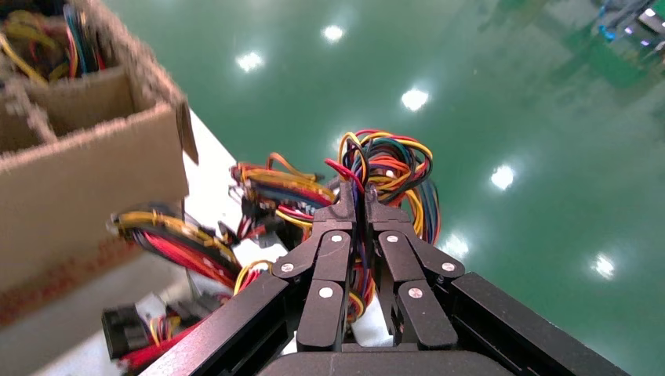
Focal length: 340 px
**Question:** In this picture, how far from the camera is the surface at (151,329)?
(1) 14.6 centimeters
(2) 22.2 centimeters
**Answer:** 2

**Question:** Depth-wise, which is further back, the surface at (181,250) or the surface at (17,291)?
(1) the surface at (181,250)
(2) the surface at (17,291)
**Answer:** 2

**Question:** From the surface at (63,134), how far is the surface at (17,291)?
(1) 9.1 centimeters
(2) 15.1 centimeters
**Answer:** 2

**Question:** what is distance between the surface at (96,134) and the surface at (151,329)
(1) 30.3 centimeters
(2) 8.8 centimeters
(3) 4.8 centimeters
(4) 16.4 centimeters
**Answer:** 4

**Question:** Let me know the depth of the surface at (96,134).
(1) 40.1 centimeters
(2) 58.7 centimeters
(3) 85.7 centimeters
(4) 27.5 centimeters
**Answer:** 4

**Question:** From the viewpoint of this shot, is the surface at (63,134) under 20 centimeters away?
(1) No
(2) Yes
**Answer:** 1

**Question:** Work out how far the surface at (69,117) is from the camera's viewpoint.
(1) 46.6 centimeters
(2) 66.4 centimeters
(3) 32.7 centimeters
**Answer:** 3

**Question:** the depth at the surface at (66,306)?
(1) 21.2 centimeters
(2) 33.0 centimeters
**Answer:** 2

